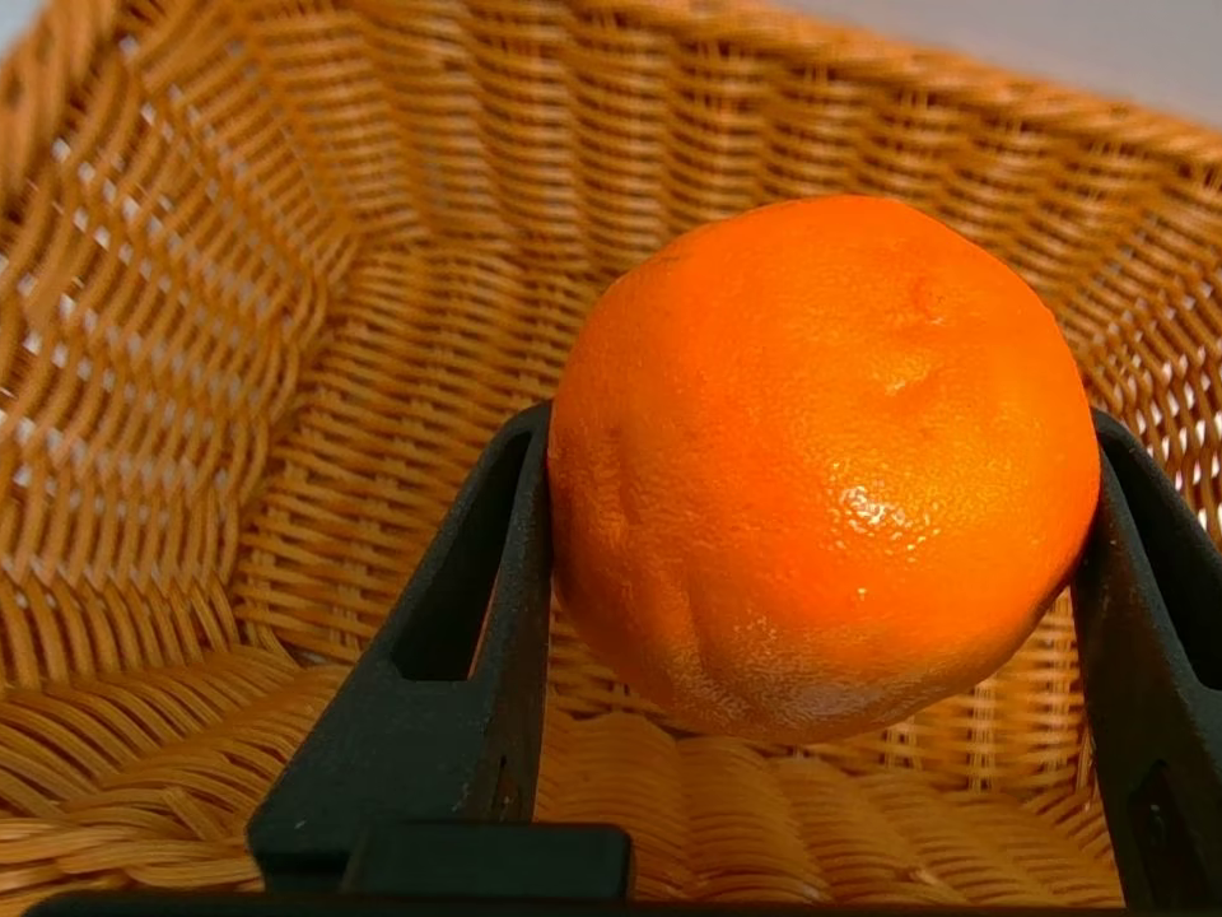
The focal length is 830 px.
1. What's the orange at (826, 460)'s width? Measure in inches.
About 2.6in across.
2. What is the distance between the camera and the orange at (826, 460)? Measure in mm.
Roughly 83mm.
